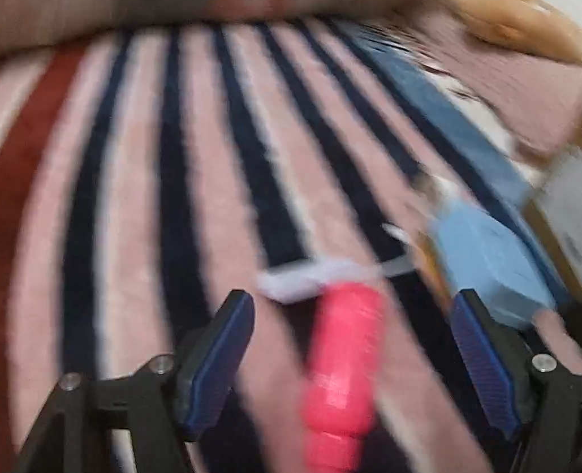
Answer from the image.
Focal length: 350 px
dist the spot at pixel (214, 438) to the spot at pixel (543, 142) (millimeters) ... 425
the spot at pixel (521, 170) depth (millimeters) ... 322
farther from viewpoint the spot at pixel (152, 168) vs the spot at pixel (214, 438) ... spot at pixel (152, 168)
